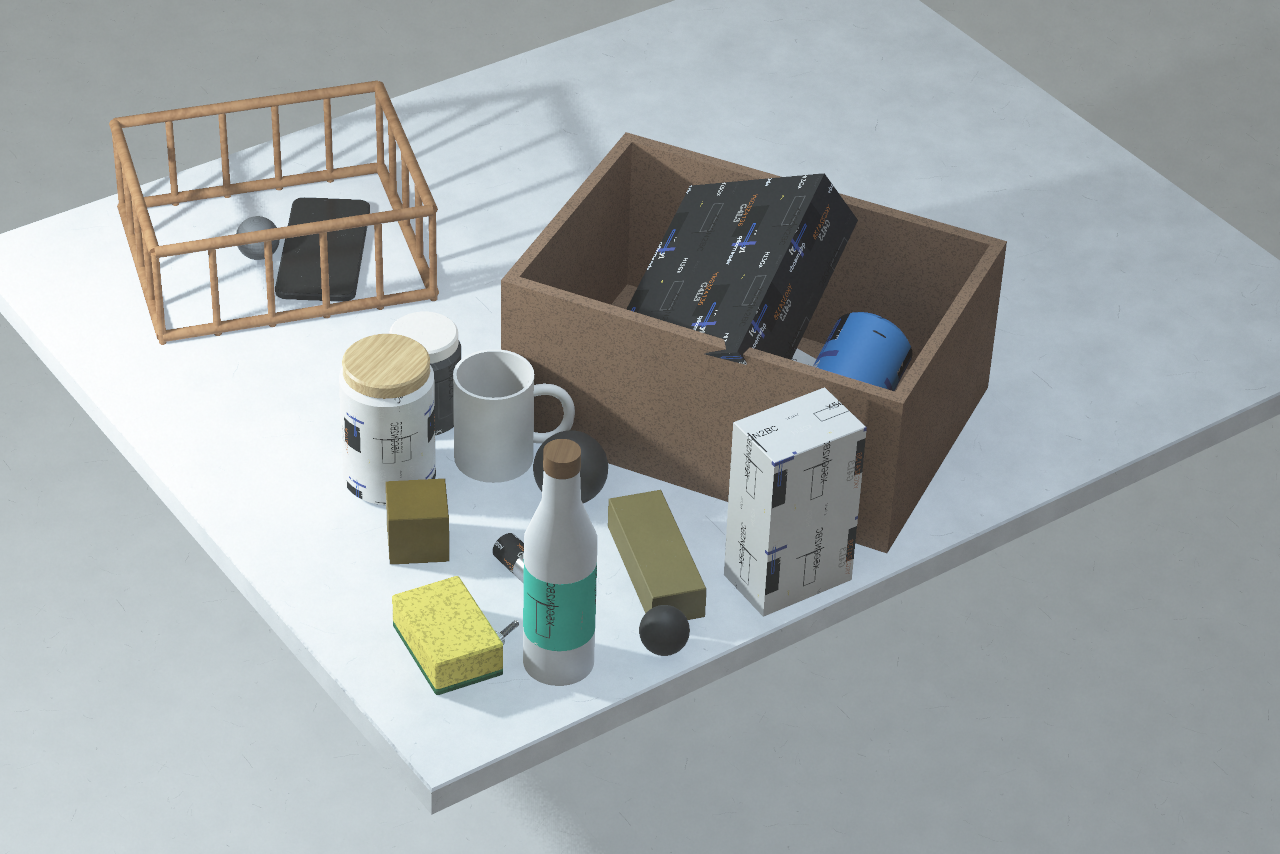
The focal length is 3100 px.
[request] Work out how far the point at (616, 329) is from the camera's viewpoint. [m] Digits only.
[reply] 2.70
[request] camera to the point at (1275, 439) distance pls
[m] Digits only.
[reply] 3.97
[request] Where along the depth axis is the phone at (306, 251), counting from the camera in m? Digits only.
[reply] 3.02
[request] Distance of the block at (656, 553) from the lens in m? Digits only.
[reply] 2.66
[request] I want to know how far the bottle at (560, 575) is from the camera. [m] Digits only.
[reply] 2.50
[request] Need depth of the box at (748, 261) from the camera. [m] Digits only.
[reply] 2.73
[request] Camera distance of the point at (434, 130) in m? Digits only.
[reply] 3.20
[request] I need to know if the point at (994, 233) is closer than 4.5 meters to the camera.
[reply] Yes
